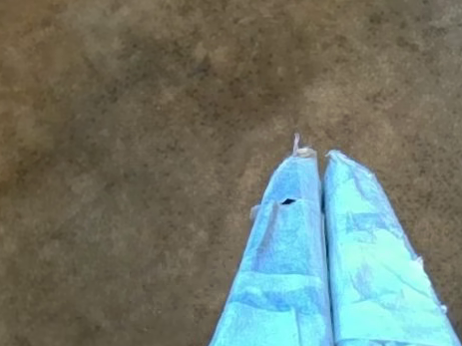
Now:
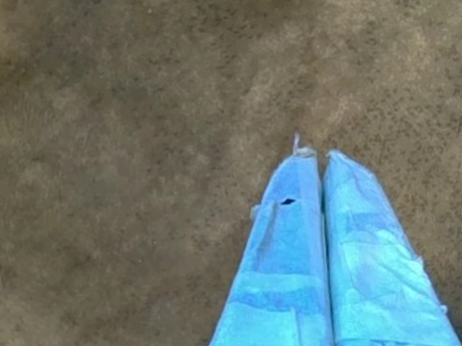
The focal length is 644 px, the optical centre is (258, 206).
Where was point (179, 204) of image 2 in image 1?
[181, 276]
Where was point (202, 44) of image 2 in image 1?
[202, 135]
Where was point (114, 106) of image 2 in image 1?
[125, 189]
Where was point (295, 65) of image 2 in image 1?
[283, 152]
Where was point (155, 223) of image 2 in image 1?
[159, 294]
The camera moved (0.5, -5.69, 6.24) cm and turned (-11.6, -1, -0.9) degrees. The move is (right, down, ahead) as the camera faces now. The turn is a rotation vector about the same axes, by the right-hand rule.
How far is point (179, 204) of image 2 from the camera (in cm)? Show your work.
Same point in image 1: (181, 276)
Lens distortion: small
With the camera's turn undone = (181, 276) rotated by (11.6, 1, 0.9) degrees = (192, 144)
Shift in y = 144 - 204 = -60 px
Pixels from centre = 144 - 206 = -62 px
Depth = (focal length * move down - pixels from centre * move ahead) / shift = (644 * (-5.69) - (-62) * 6.24) / (-60) = (-3664.36 - (-386.88)) / (-60) = -3277.48 / (-60) = 54.6 cm
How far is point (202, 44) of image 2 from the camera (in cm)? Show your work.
Same point in image 1: (202, 135)
Lens distortion: small
With the camera's turn undone = (202, 135) rotated by (11.6, 1, 0.9) degrees = (213, -3)
Shift in y = -3 - 44 = -47 px
Pixels from centre = -3 - 206 = -209 px
Depth = (focal length * move down - pixels from centre * move ahead) / shift = (644 * (-5.69) - (-209) * 6.24) / (-47) = (-3664.36 - (-1304.16)) / (-47) = -2360.2 / (-47) = 50.2 cm
